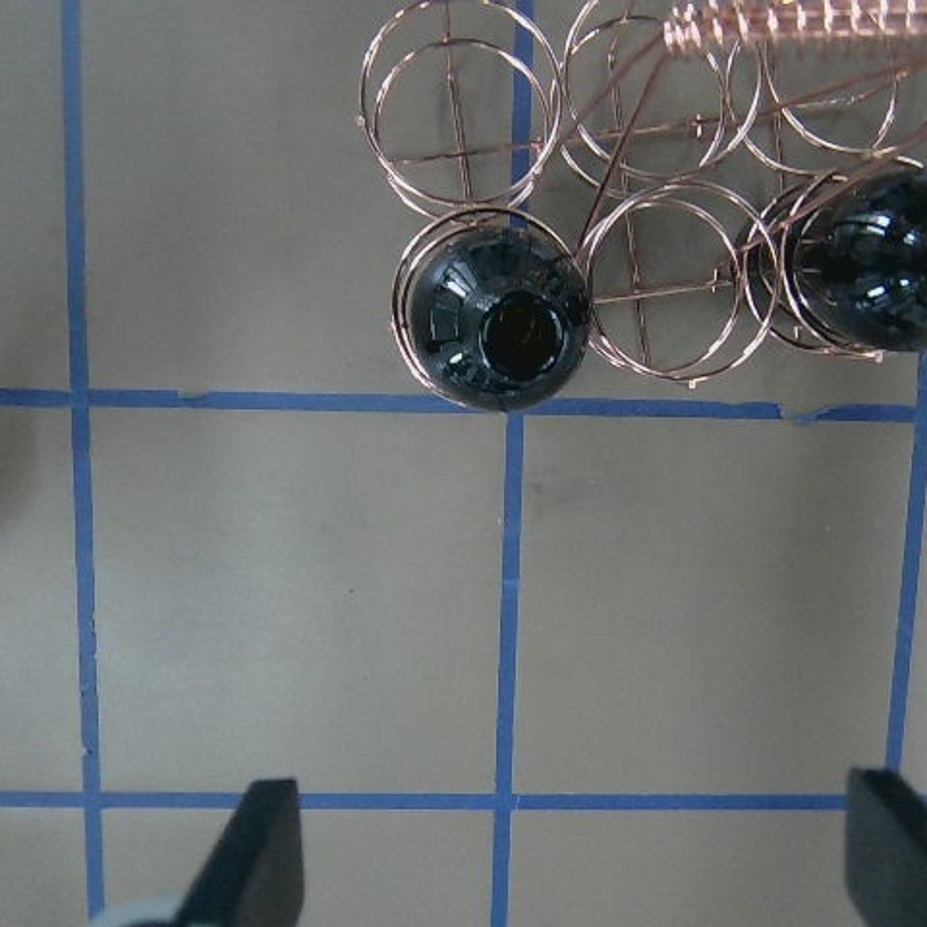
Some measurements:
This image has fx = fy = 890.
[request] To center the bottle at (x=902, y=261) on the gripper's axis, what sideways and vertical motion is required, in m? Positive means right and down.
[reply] (0.136, -0.117)
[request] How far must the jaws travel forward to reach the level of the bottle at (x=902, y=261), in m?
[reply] 0.181
